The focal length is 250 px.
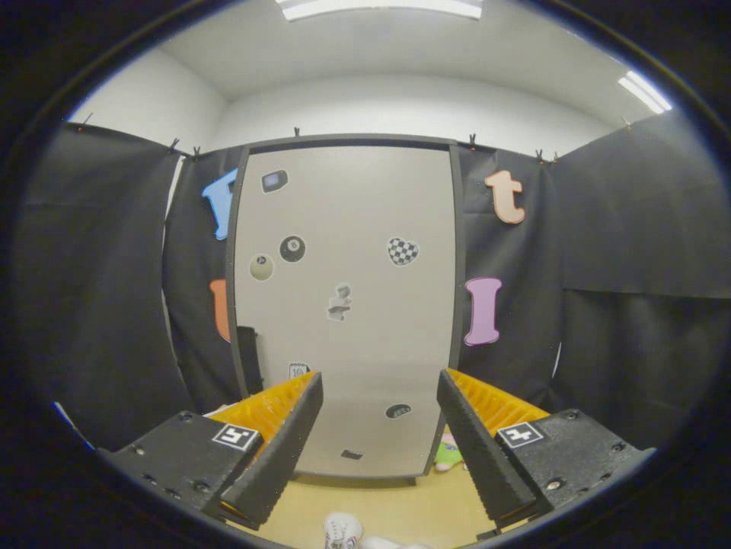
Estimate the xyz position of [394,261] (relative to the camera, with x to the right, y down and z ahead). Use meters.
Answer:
(0.031, -0.016, 0.261)

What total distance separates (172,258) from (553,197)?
1.33 meters

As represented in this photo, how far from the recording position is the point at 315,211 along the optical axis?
0.860ft

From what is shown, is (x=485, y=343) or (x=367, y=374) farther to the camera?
(x=485, y=343)

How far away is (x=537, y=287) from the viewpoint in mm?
598

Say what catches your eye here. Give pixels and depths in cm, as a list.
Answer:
- tall shoe cabinet (350, 305): 26.2 cm

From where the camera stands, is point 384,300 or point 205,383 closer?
point 384,300

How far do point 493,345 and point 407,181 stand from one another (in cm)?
59.1

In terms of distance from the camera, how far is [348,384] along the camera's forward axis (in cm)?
26.2

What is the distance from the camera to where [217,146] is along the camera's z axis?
0.91 meters

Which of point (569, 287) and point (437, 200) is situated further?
point (569, 287)

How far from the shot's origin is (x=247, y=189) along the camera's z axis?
0.26 m

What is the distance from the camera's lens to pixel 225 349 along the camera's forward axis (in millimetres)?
681

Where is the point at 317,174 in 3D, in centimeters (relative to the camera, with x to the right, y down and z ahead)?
(-5.7, -13.5, 26.3)

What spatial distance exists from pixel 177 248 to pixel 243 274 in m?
0.68

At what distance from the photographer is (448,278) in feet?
0.85

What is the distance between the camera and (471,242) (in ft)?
1.95

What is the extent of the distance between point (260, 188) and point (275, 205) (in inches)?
1.41
